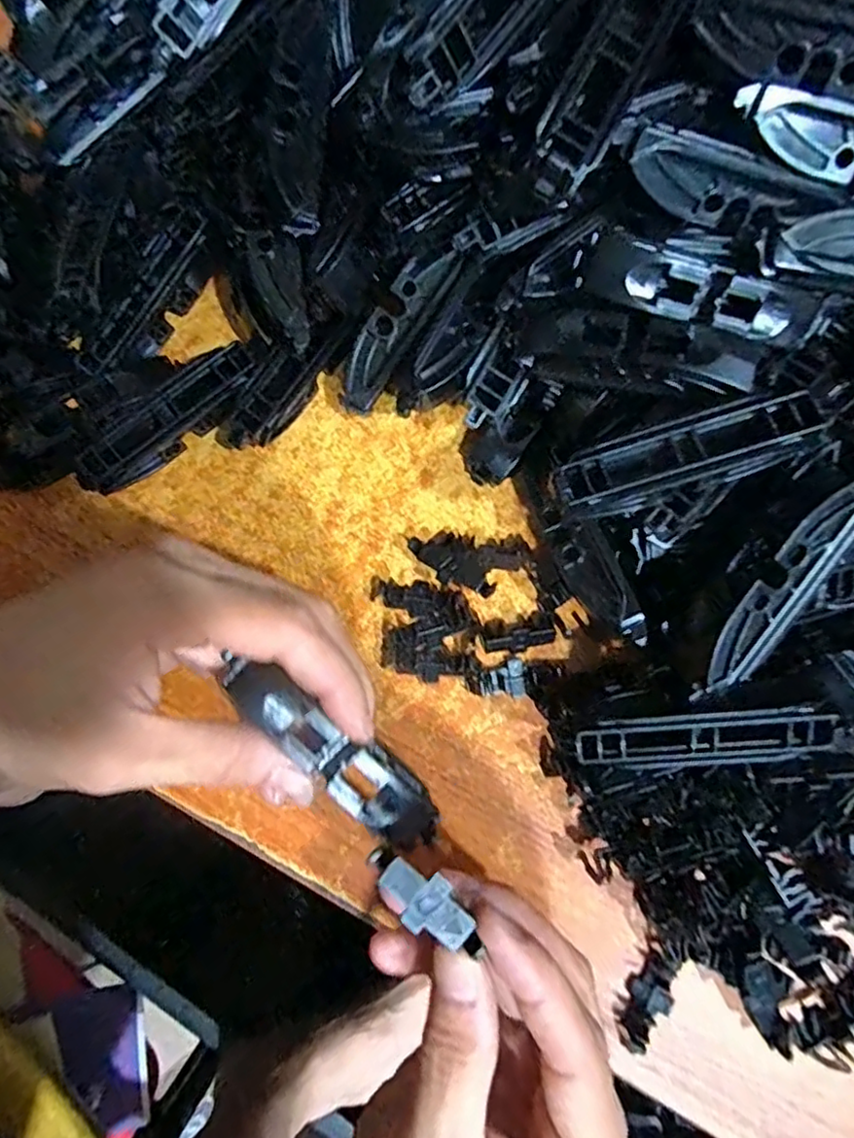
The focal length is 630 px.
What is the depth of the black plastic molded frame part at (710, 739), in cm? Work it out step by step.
Opposite edges: (575, 749), (845, 731)
Physical span ≈ 8.2 cm
Apparent span = sqrt((845 - 575)^2 + (749 - 731)^2) = 271 px
Depth = focal length * physical span / apparent span = 630 * 8.2 / 271 = 19.1 cm
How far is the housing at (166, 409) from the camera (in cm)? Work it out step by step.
Opposite edges: (79, 483), (259, 352)
Physical span ≈ 8.6 cm
Apparent span = sqrt((259 - 79)^2 + (483 - 352)^2) = 223 px
Depth = focal length * physical span / apparent span = 630 * 8.6 / 223 = 24.3 cm
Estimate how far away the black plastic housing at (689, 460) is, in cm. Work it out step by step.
Opposite edges: (556, 497), (821, 414)
Physical span ≈ 8.2 cm
Apparent span = sqrt((821 - 556)^2 + (497 - 414)^2) = 278 px
Depth = focal length * physical span / apparent span = 630 * 8.2 / 278 = 18.6 cm
